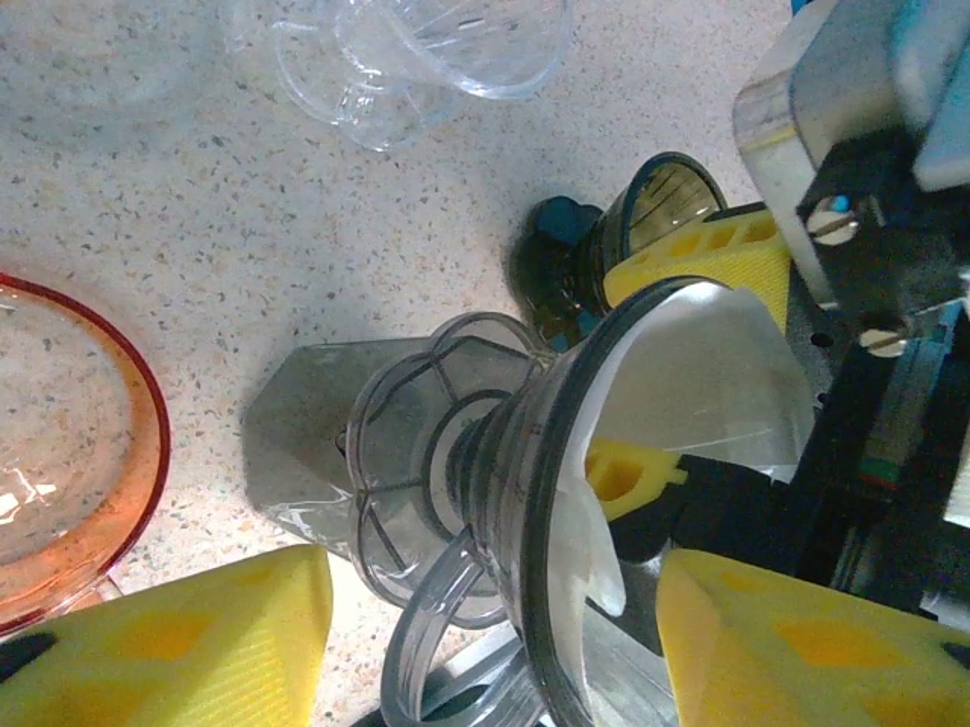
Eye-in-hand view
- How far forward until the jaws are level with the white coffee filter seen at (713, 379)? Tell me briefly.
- 2.4 inches or so.
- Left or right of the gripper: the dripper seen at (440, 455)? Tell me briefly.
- Left, I think.
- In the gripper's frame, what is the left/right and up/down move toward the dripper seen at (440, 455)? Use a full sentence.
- The gripper should go 0.6 inches to the left and 1.1 inches down.
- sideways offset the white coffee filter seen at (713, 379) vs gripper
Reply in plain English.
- 2.1 inches to the right to line up with the white coffee filter seen at (713, 379).
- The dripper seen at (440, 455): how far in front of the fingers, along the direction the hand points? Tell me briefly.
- 2.8 inches.
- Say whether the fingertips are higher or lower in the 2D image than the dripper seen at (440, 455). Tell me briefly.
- In the 2D image, the fingertips appear lower than the dripper seen at (440, 455).
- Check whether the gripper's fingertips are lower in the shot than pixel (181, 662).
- No.
